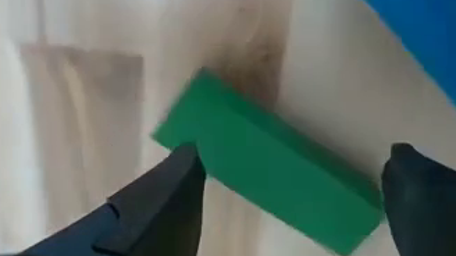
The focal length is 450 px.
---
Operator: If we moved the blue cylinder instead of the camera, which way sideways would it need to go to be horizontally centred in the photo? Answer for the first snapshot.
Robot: left
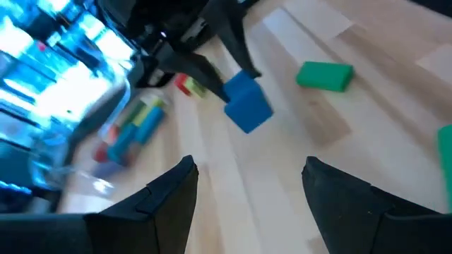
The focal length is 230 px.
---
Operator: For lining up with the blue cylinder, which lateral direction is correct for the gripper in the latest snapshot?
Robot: left
